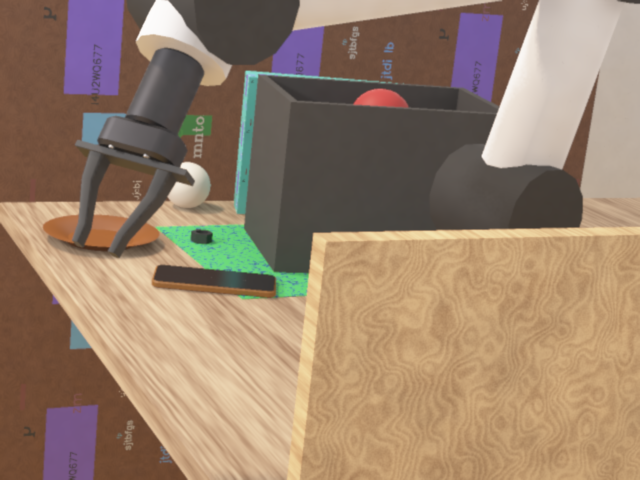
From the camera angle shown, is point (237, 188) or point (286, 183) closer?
point (286, 183)

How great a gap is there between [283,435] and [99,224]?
2.182ft

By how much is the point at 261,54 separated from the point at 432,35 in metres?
1.259

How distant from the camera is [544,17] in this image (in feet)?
4.436

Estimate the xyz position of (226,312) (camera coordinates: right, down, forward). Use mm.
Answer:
(-107, 83, 1517)

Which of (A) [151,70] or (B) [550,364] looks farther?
(A) [151,70]

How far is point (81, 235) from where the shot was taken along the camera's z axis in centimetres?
110.4

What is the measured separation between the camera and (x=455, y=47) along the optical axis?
239.6cm

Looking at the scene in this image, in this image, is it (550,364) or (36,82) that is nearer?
(550,364)

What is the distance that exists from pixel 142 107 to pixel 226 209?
0.849m

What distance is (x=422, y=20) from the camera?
2.353m

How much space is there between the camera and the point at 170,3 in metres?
1.130

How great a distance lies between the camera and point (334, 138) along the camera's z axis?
64.95 inches

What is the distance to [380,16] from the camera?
49.22 inches

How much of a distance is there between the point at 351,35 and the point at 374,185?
68.6 cm

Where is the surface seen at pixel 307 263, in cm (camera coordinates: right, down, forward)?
(-1.6, 3.0, 168.9)

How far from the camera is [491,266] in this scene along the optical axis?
933mm

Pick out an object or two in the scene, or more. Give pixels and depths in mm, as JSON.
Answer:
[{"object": "phone", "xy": [214, 281], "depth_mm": 1593}, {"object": "ball", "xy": [191, 193], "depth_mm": 1912}]
